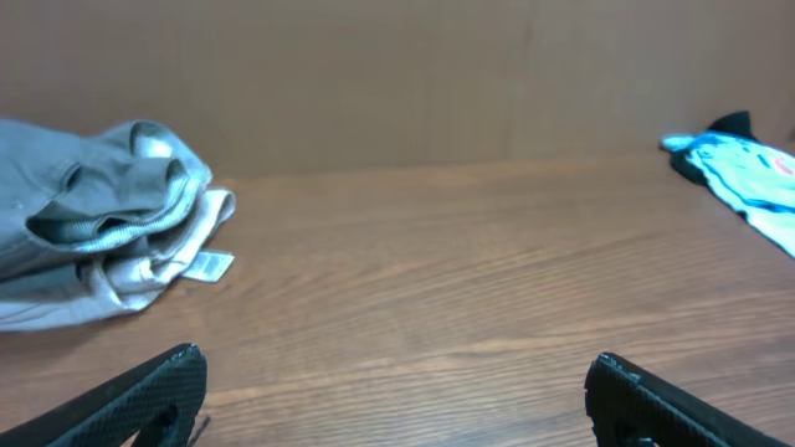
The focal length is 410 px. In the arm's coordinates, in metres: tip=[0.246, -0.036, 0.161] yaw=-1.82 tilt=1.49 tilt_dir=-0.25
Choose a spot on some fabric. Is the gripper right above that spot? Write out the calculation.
Fabric: pixel (126, 281)
Spot straight below the gripper: below the picture
Offset right in the picture ≈ -0.219 m
Offset up in the picture ≈ 0.196 m
Picture right, in the arm's axes = (cos(yaw), sin(yaw)) = (cos(-1.82), sin(-1.82)) = (-0.247, -0.969)
Picture up, in the arm's axes = (-sin(yaw), cos(yaw)) = (0.969, -0.247)
Move = offset right × picture right + offset up × picture up = -0.219 × (-0.247, -0.969) + 0.196 × (0.969, -0.247) = (0.244, 0.164) m
Goal = tip + move = (0.246, -0.036) + (0.244, 0.164) = (0.490, 0.128) m
Length of the move = √(0.244² + 0.164²) = 0.294 m
Lined up (within 0.02 m)? 0.294 ≥ 0.02, so no
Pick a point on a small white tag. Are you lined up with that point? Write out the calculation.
Small white tag: pixel (211, 265)
Spot straight below the gripper: below the picture
Offset right in the picture ≈ -0.177 m
Offset up in the picture ≈ 0.257 m
Picture right, in the arm's axes = (cos(yaw), sin(yaw)) = (cos(-1.82), sin(-1.82)) = (-0.247, -0.969)
Picture up, in the arm's axes = (-sin(yaw), cos(yaw)) = (0.969, -0.247)
Move = offset right × picture right + offset up × picture up = -0.177 × (-0.247, -0.969) + 0.257 × (0.969, -0.247) = (0.293, 0.108) m
Goal = tip + move = (0.246, -0.036) + (0.293, 0.108) = (0.539, 0.072) m
Length of the move = √(0.293² + 0.108²) = 0.312 m
Lined up (within 0.02 m)? 0.312 ≥ 0.02, so no
